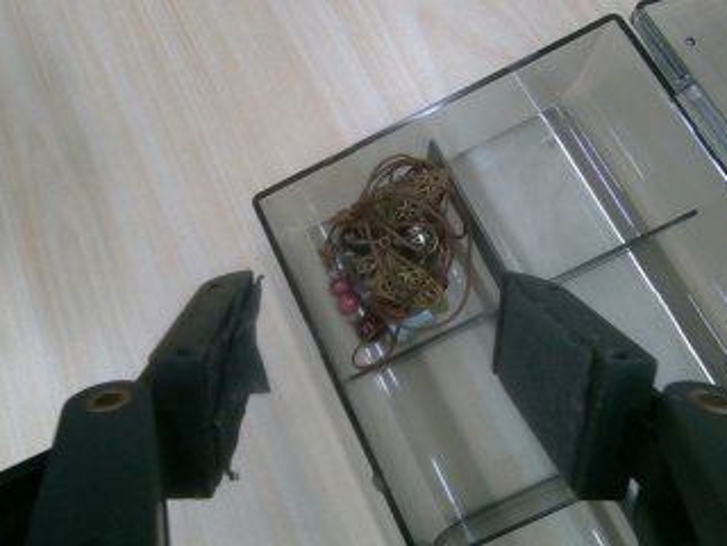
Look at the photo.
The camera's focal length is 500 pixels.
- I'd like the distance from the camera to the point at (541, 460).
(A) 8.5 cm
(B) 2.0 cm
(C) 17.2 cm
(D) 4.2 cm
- C
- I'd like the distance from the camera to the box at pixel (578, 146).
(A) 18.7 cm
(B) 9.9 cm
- A
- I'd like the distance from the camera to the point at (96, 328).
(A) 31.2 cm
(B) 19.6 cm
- B
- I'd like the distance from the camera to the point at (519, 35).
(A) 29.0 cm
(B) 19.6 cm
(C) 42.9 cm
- B
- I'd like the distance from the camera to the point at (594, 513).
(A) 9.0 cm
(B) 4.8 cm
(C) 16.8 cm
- C
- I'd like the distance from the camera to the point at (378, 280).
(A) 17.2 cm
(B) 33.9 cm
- A
